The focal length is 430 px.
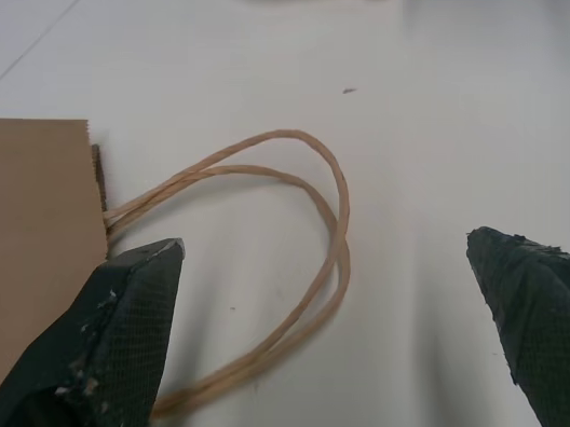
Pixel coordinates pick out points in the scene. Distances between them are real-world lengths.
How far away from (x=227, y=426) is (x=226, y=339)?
0.028 m

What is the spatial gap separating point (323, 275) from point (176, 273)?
0.069 meters

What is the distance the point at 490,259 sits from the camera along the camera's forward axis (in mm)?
92

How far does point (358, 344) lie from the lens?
0.447 feet

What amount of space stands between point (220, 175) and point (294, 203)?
0.120 feet

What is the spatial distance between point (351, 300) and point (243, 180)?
0.233 ft

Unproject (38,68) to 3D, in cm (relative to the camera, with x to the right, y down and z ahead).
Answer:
(-15.4, -9.1, 27.0)

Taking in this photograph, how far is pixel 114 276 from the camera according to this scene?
7.4 centimetres

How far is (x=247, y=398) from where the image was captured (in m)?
0.131

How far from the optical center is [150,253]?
8.6 cm

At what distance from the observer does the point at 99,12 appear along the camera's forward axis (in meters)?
0.299

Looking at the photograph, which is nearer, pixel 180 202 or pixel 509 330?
pixel 509 330

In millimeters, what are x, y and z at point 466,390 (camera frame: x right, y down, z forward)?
(54, 52, 122)

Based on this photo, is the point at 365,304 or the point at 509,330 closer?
the point at 509,330

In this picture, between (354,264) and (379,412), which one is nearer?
(379,412)

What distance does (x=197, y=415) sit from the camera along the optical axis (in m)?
0.131

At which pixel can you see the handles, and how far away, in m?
[343, 211], 0.167 m

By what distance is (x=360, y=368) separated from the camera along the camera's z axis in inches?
5.19
